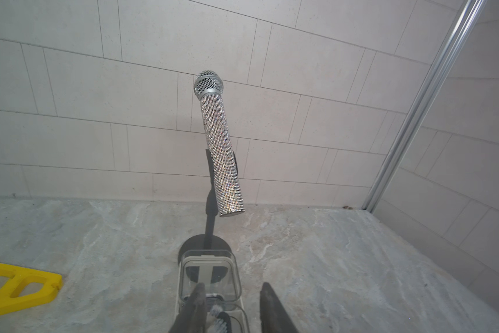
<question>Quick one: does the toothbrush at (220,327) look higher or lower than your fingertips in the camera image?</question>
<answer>lower</answer>
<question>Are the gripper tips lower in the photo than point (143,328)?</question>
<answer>no</answer>
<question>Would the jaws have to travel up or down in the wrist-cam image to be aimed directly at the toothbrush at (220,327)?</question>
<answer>down</answer>
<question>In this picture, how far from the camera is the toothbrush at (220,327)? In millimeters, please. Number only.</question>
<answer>128</answer>
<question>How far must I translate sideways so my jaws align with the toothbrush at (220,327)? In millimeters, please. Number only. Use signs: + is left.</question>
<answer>9</answer>
